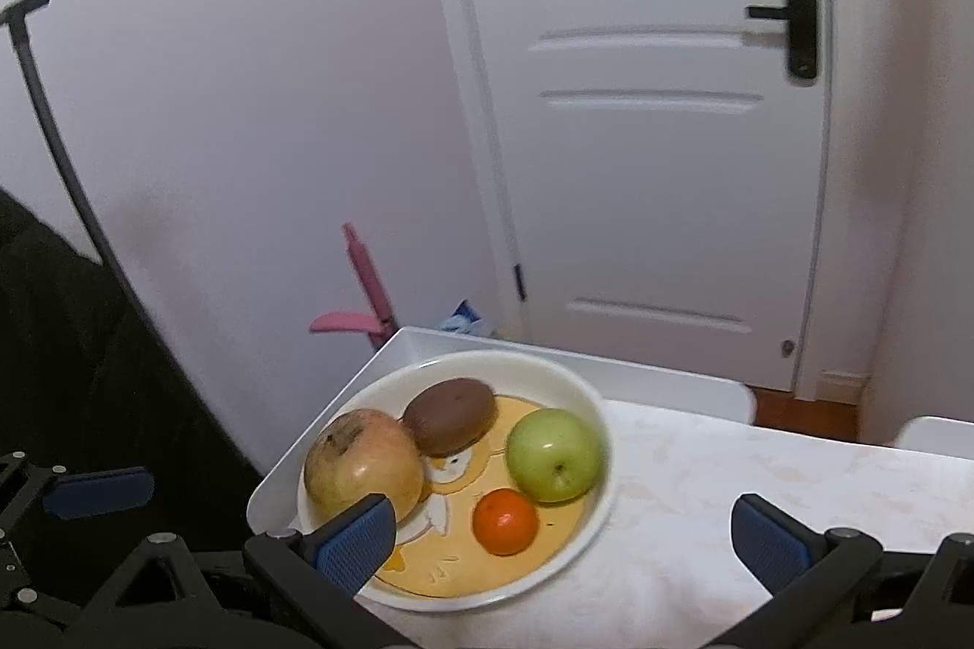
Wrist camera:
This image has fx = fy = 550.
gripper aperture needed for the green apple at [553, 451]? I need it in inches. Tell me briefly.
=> That'd be about 2.1 inches.
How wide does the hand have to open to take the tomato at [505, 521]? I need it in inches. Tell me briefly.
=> Around 1.4 inches across.
